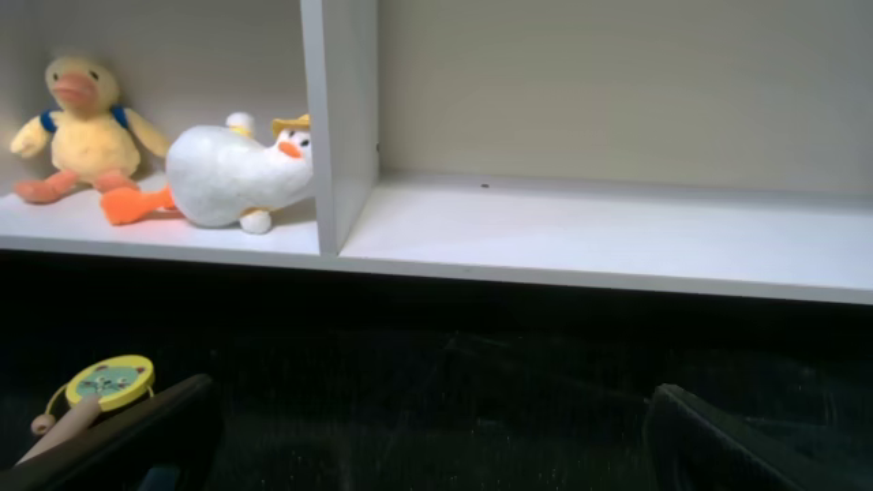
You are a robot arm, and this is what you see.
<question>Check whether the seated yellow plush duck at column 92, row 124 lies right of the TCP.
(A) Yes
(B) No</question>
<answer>B</answer>
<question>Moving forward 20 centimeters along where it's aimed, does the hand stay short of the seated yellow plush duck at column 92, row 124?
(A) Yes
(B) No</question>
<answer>A</answer>
